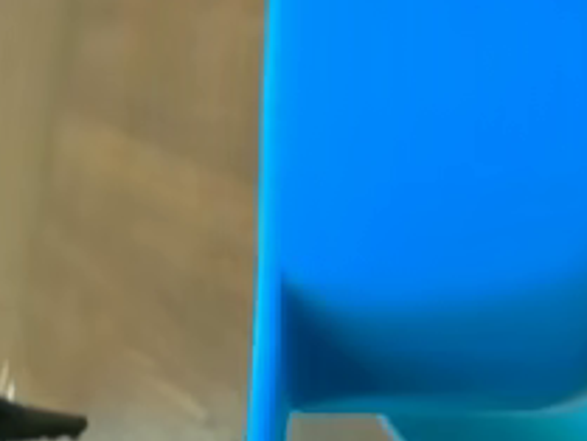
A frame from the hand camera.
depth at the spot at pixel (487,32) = 9.2 centimetres
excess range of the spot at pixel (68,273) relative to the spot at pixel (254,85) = 28.4 centimetres
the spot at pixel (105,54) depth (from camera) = 92.5 centimetres
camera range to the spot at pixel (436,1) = 9.2 centimetres
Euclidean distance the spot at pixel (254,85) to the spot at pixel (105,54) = 32.4 centimetres
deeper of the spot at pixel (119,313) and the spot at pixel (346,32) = the spot at pixel (119,313)
